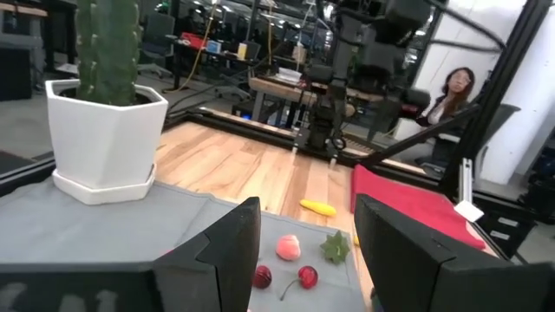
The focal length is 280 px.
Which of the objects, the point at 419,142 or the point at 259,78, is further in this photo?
the point at 259,78

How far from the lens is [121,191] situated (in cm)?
37.6

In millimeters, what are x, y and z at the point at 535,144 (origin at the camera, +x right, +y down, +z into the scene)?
(3242, -188, 3534)

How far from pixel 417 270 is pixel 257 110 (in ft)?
7.23

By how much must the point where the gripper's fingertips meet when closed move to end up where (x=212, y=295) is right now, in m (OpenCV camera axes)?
(-0.024, 0.008, -0.055)

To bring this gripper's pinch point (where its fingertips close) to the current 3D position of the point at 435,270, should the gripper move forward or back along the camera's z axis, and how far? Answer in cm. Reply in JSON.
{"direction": "back", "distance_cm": 5.1}

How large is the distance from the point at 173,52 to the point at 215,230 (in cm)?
524.9

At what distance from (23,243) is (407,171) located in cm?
80.1

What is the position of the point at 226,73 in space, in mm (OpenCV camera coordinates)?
(-848, -1359, 4442)

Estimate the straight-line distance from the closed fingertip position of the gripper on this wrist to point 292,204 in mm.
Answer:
395

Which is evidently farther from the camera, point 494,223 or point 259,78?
point 259,78

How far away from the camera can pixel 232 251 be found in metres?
0.07

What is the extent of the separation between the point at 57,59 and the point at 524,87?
5.97 m

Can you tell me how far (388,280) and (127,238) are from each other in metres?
0.33

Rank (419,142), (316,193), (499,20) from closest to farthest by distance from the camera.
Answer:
1. (316,193)
2. (419,142)
3. (499,20)

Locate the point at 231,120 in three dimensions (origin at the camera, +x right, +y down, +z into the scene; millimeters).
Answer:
(-150, -119, 854)

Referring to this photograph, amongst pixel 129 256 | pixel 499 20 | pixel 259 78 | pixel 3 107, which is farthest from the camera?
pixel 499 20

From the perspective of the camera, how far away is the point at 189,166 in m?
0.54

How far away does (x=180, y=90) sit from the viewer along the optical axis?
4.28m

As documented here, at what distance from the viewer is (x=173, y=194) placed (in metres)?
0.43

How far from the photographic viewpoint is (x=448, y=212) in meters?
0.61

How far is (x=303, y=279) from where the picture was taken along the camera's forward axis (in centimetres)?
32.2

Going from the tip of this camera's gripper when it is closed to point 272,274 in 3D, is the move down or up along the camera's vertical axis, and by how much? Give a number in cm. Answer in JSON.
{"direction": "down", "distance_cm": 11.7}

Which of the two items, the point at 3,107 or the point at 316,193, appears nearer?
the point at 316,193

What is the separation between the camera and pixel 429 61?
3922mm

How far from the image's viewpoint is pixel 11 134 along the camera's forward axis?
2.20m

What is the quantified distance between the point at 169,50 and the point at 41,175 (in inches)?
192.94
